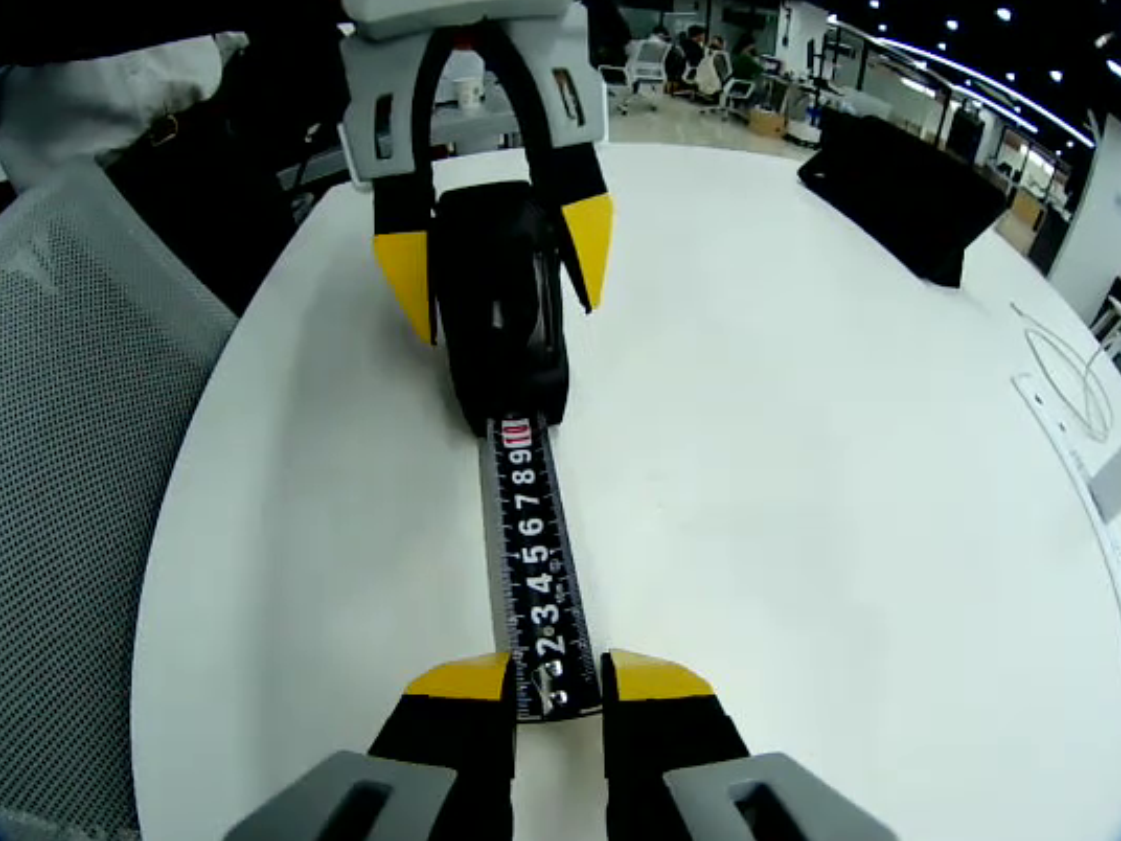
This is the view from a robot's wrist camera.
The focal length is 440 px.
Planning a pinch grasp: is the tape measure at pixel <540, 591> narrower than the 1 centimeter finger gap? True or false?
false
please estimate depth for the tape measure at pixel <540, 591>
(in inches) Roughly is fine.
The range from the camera to the tape measure at pixel <540, 591> is 5 inches.
